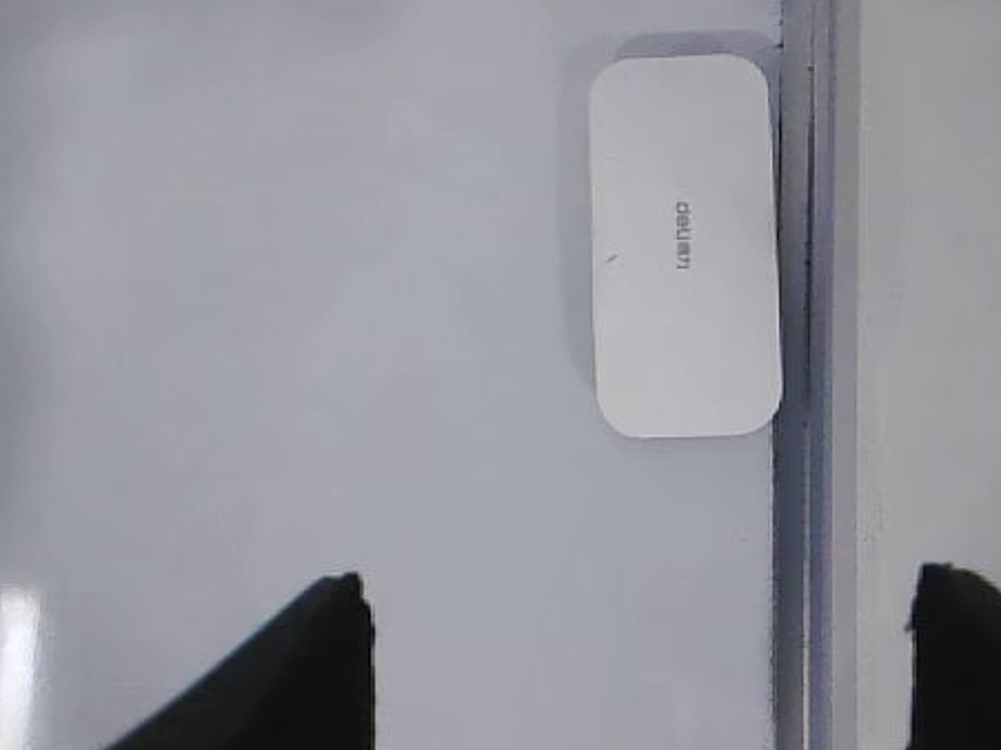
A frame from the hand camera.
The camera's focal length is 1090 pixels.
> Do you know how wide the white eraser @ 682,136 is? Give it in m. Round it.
0.06
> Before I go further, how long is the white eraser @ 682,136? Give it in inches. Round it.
5
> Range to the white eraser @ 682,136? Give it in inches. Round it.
14
